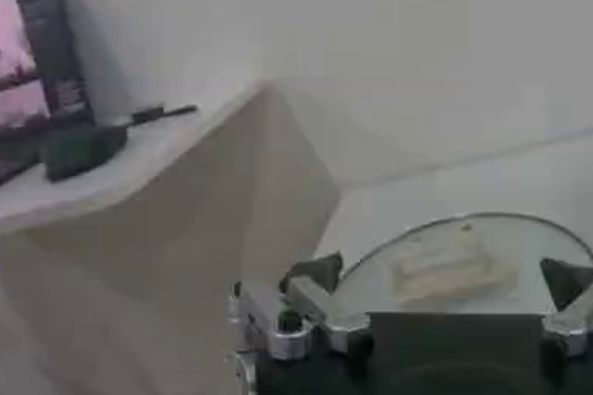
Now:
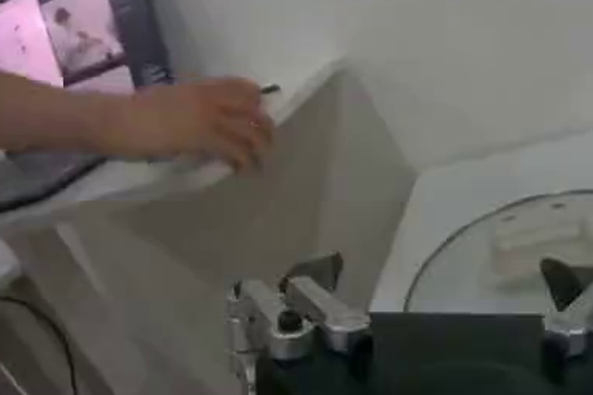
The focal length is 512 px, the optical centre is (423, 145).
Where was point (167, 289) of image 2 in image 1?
[82, 311]
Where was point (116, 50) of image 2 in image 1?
[27, 63]
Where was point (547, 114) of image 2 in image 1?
[465, 138]
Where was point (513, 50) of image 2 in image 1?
[432, 75]
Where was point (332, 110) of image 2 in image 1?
[256, 129]
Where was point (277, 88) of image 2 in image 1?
[194, 108]
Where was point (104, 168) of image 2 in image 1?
[2, 189]
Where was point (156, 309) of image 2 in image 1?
[70, 332]
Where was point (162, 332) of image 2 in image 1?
[76, 357]
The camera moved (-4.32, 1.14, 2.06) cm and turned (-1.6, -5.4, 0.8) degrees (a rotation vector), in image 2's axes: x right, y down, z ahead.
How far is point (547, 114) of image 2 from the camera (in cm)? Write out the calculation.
Same point in image 1: (465, 138)
Lens distortion: small
With the camera's turn undone = (465, 138) rotated by (1.6, 5.4, -0.8) degrees = (514, 123)
Parallax in x = 514 - 547 = -33 px
Pixels from centre = 514 - 423 = 91 px
Depth = (focal length × move right - pixels from centre × move ahead) / parallax = (512 × (-4.32) - 91 × 2.06) / (-33) = (-2211.84 - 187.46) / (-33) = -2399.3 / (-33) = 72.7 cm
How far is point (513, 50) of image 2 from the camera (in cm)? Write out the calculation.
Same point in image 1: (432, 75)
Lens distortion: small
With the camera's turn undone = (432, 75) rotated by (1.6, 5.4, -0.8) degrees = (480, 59)
Parallax in x = 480 - 513 = -33 px
Pixels from centre = 480 - 423 = 57 px
Depth = (focal length × move right - pixels from centre × move ahead) / parallax = (512 × (-4.32) - 57 × 2.06) / (-33) = (-2211.84 - 117.42) / (-33) = -2329.26 / (-33) = 70.6 cm
